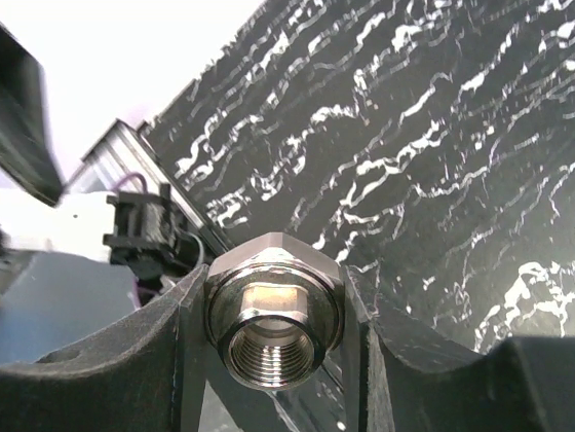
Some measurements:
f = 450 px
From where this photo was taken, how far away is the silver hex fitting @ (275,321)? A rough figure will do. Close to 0.12 m.
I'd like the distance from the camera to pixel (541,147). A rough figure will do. Its depth is about 0.46 m.
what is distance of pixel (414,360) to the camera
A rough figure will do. Close to 0.07 m.
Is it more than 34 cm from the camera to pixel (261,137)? Yes.
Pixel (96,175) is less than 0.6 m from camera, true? No.
